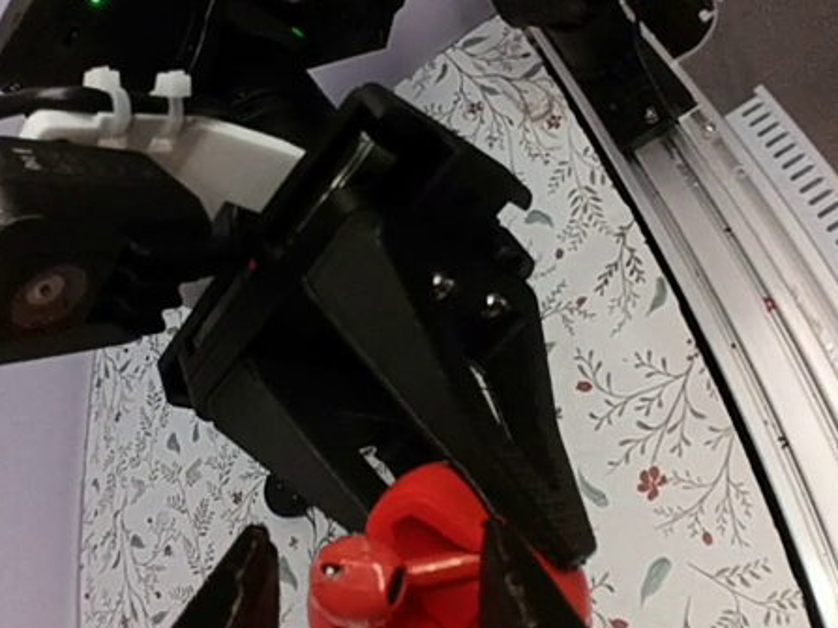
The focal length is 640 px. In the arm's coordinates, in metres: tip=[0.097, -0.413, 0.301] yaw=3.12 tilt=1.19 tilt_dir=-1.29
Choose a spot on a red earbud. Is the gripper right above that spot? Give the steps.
Red earbud: pixel (364, 582)
Going straight down, the gripper lands at: (422, 558)
Error right in the image: about -0.006 m
Error up in the image: about -0.004 m
Image right, in the arm's axes = (cos(yaw), sin(yaw)) = (cos(3.12), sin(3.12)) = (-1.000, 0.022)
Image up, in the arm's axes = (-sin(yaw), cos(yaw)) = (-0.022, -1.000)
Move = error right * image right + error up * image up = -0.006 * (-1.000, 0.022) + (-0.004) * (-0.022, -1.000) = (0.006, 0.004) m
Goal = tip + move = (0.097, -0.413) + (0.006, 0.004) = (0.103, -0.409) m
Length of the move = sqrt(0.006^2 + 0.004^2) = 0.007 m
Lined up (within 0.02 m)? 0.007 < 0.02, so yes
